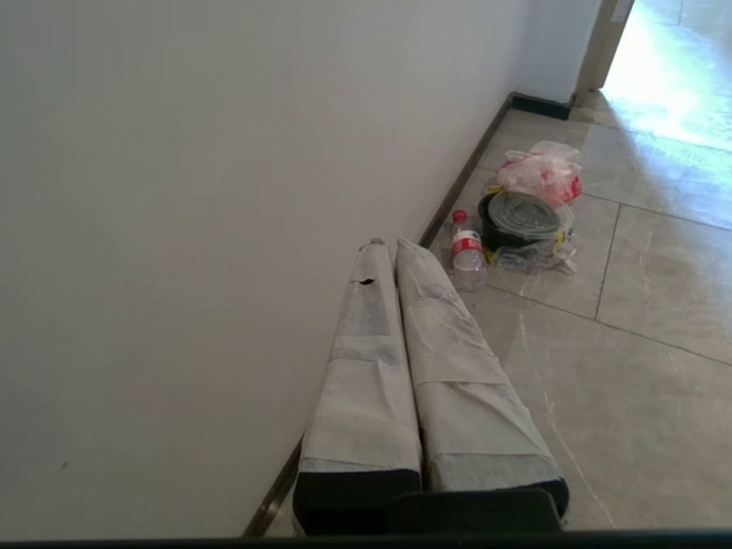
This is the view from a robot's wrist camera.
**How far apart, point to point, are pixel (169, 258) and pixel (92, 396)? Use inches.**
4

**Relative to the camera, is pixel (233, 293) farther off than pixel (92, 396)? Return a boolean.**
true

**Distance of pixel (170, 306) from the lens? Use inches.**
15

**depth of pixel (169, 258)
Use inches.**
14

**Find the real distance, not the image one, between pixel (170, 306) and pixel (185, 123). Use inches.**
5

